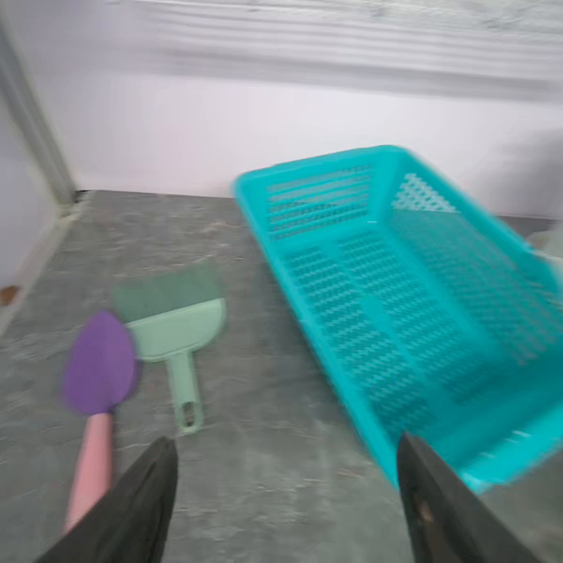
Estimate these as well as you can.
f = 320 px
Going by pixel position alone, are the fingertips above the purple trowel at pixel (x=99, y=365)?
no
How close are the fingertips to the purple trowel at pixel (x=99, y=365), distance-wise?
30.2 cm
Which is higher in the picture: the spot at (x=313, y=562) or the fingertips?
the fingertips
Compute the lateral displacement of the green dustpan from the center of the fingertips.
12.1 cm left
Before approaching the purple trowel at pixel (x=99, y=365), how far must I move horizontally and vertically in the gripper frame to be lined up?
18.8 cm left, then 13.6 cm down
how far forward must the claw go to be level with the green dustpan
23.8 cm
